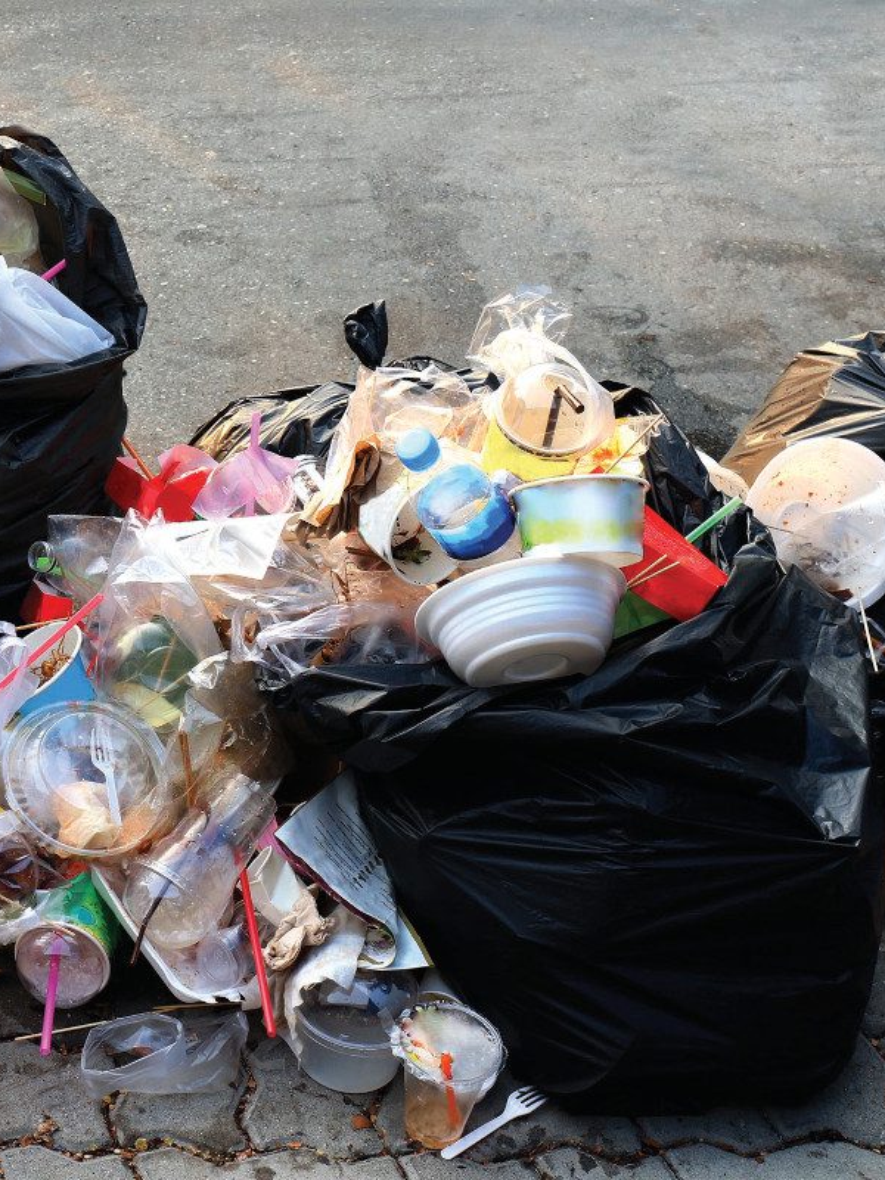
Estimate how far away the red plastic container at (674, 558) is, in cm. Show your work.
Opposite edges: (644, 508), (726, 579)
Actual size: about 15.0 cm
Apparent size = sqrt((726 - 644)^2 + (579 - 508)^2) = 108 px
Focal length: about 1520 px
Distance = focal length * actual size / apparent size = 1520 * 15.0 / 108 = 211.1 cm
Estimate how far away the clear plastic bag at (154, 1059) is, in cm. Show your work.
Opposite edges: (81, 1055), (243, 1051)
Actual size: about 22.3 cm
Apparent size = sqrt((243 - 81)^2 + (1055 - 1051)^2) = 162 px
Distance = focal length * actual size / apparent size = 1520 * 22.3 / 162 = 209.2 cm
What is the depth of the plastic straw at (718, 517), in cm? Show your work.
Opposite edges: (689, 542), (741, 498)
Actual size: about 10.3 cm
Apparent size = sqrt((741 - 689)^2 + (542 - 498)^2) = 68 px
Distance = focal length * actual size / apparent size = 1520 * 10.3 / 68 = 230.2 cm
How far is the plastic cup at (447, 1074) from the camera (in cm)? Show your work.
Opposite edges: (441, 999), (441, 1149)
Actual size: about 20.2 cm
Apparent size = 1149 - 999 = 150 px
Distance = focal length * actual size / apparent size = 1520 * 20.2 / 150 = 204.7 cm
